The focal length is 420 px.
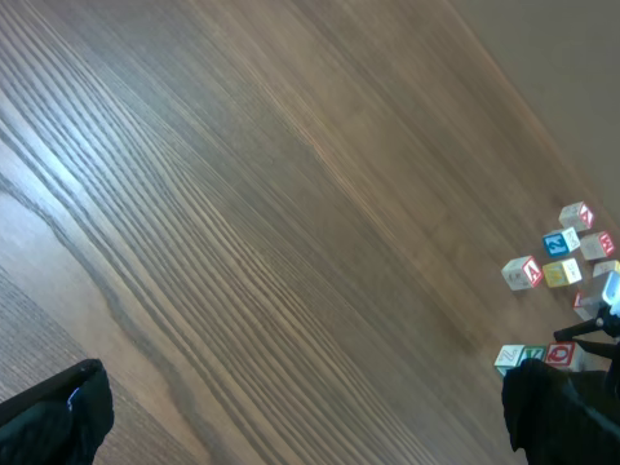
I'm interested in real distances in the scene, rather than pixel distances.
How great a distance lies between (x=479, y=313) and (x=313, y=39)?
0.368 meters

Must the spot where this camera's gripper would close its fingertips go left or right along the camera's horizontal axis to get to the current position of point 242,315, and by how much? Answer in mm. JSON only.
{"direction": "left", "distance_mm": 58}

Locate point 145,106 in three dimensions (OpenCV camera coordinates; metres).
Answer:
(-0.145, -0.111, 0.369)

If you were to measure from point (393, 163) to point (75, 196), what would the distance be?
12.71 inches

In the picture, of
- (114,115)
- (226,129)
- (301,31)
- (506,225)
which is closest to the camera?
(114,115)

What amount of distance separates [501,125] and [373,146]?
243mm

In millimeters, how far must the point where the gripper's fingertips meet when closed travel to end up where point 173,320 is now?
264

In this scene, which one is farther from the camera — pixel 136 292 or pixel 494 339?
pixel 494 339

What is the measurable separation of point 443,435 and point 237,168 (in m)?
0.334

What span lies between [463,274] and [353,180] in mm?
172

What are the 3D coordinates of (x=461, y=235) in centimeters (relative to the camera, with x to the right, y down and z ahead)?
(18.2, 0.4, 50.1)

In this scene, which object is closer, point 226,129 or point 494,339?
point 226,129

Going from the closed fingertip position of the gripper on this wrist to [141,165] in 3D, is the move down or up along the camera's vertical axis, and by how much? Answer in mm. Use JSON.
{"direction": "up", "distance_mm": 90}

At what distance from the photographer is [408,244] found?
1.514 feet

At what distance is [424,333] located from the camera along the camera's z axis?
0.438 meters

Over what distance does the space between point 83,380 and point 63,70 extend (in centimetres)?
34.6

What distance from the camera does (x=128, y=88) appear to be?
366 millimetres

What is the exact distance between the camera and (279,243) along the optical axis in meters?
0.392

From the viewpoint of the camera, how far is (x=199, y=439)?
32.0 centimetres

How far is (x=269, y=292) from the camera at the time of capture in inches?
14.78

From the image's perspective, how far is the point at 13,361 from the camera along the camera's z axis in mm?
282

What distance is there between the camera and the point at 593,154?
2.059 feet

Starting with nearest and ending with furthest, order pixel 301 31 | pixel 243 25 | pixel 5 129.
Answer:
pixel 5 129
pixel 243 25
pixel 301 31

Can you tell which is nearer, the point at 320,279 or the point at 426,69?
the point at 320,279

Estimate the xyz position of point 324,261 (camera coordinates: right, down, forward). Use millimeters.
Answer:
(14, 28, 409)

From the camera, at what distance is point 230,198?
1.254ft

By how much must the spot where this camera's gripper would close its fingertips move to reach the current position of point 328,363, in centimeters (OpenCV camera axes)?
(1.7, 8.6, 28.7)
